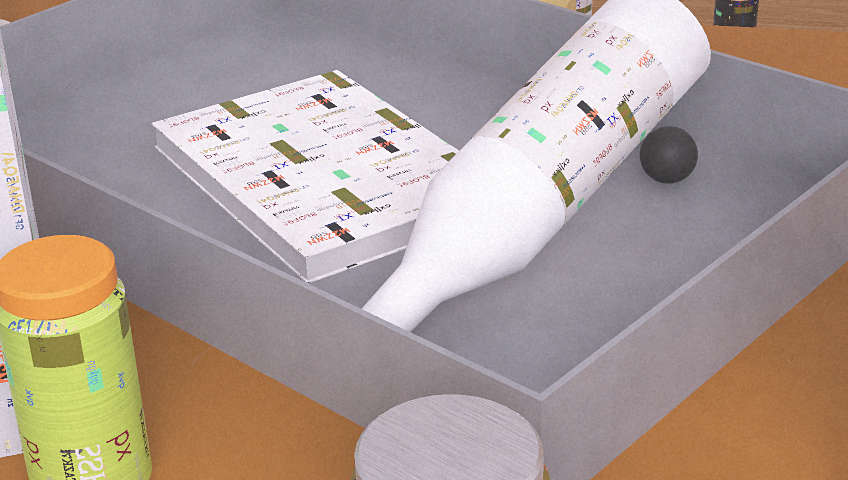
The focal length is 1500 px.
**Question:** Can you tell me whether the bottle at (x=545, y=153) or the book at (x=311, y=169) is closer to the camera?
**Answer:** The bottle.

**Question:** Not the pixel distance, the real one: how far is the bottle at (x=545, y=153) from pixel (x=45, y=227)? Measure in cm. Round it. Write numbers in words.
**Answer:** Thirty-three centimetres.

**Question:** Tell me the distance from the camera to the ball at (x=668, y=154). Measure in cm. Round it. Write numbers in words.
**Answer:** One hundred one centimetres.

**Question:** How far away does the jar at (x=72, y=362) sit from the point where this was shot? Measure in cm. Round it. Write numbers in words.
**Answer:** Seventy-one centimetres.

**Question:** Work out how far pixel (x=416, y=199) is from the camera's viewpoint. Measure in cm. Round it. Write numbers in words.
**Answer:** Ninety-nine centimetres.

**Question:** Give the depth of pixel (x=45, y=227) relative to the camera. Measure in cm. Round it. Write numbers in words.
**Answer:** Ninety-seven centimetres.

